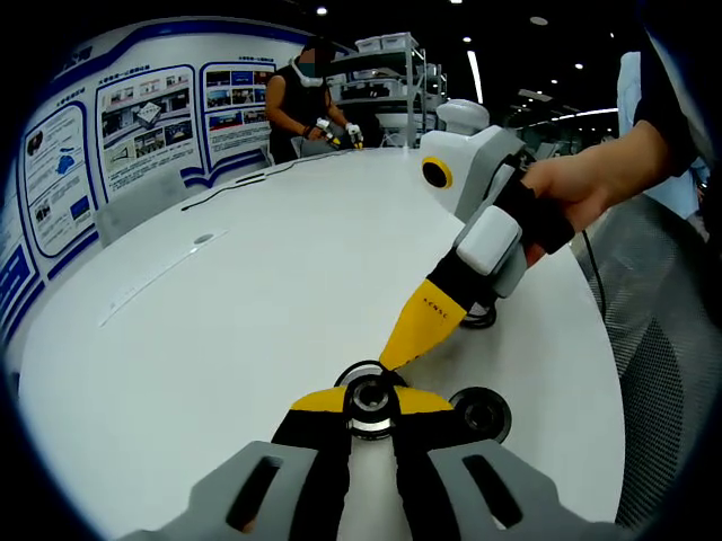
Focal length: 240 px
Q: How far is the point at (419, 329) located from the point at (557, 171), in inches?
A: My estimate is 5.3 in.
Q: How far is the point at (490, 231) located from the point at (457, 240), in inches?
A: My estimate is 0.7 in.
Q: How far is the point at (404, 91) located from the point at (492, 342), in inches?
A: My estimate is 101.9 in.
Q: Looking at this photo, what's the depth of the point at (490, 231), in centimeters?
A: Estimated at 9.8 cm.
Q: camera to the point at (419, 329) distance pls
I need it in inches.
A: Somewhere near 4.3 in.
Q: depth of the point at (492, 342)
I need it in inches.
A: Close to 6.6 in.
